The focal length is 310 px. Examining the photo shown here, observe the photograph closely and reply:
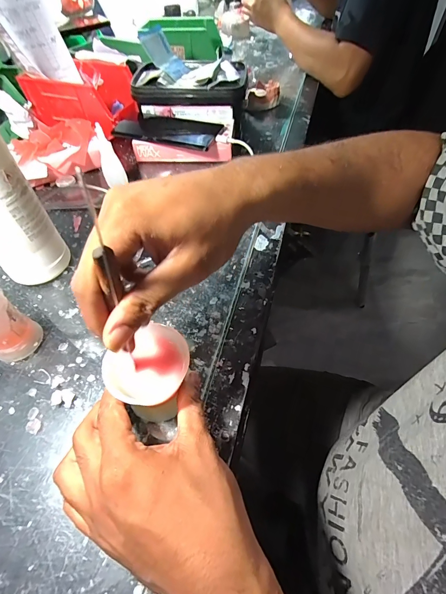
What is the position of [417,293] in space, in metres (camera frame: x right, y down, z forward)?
(0.838, -0.015, 1.326)

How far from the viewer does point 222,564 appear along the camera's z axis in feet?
0.517

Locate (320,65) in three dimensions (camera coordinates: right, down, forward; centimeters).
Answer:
(20.3, -48.1, 63.9)

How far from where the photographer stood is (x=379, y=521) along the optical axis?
237mm

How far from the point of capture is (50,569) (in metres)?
0.197

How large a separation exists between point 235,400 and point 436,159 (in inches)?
10.68

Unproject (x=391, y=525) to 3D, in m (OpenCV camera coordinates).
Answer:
(0.124, 0.168, 0.226)

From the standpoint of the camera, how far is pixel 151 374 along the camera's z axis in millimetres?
232

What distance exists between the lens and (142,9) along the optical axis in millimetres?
1032

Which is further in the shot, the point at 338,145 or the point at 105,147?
the point at 105,147

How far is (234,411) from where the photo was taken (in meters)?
0.254

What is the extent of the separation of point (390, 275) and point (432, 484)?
1296mm

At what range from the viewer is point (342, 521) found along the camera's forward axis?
10.80 inches

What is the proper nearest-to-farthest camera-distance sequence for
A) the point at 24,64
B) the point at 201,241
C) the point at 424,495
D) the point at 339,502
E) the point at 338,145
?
1. the point at 201,241
2. the point at 424,495
3. the point at 338,145
4. the point at 339,502
5. the point at 24,64

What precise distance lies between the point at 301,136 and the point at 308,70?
0.904ft

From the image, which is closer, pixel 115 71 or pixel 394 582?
pixel 394 582

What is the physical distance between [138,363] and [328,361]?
986mm

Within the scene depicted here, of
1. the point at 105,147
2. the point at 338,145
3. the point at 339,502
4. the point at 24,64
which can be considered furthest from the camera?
the point at 24,64

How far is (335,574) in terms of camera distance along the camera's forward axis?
0.887 feet

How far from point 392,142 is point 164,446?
300mm

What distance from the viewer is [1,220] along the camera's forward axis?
0.279 m

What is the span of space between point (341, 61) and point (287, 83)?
0.110m
